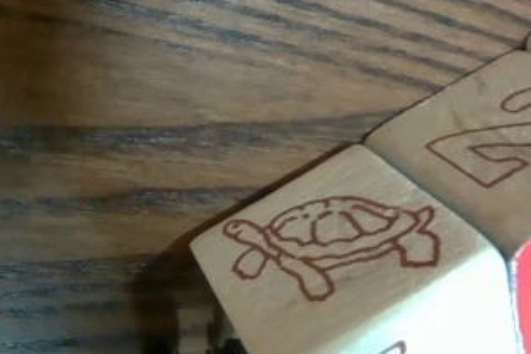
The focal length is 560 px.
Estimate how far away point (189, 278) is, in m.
0.089
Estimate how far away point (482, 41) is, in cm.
8.4
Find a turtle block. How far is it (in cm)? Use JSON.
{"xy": [356, 279], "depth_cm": 7.1}
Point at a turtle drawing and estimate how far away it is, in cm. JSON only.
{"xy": [342, 230], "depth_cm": 7.6}
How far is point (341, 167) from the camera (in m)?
0.083
